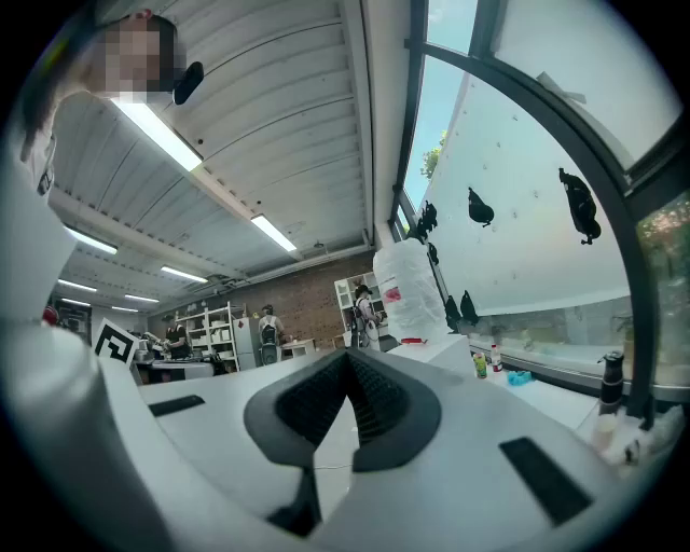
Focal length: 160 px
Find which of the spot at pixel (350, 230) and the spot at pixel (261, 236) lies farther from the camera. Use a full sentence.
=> Of the spot at pixel (350, 230) and the spot at pixel (261, 236), the one with the larger depth is the spot at pixel (350, 230).
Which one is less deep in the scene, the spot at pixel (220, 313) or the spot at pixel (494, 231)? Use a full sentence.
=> Between the spot at pixel (494, 231) and the spot at pixel (220, 313), the nearer to the camera turns out to be the spot at pixel (494, 231).
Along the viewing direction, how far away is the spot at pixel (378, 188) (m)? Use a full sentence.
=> The photo places the spot at pixel (378, 188) at a depth of 2.14 metres.
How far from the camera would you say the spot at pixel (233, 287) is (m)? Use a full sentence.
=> From the lens, the spot at pixel (233, 287) is about 4.36 metres away.
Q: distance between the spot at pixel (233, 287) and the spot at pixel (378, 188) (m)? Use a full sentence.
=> A straight line from the spot at pixel (233, 287) to the spot at pixel (378, 188) would be 4.80 metres long.
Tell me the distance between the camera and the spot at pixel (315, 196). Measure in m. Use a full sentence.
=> In camera coordinates, the spot at pixel (315, 196) has a depth of 2.45 metres.
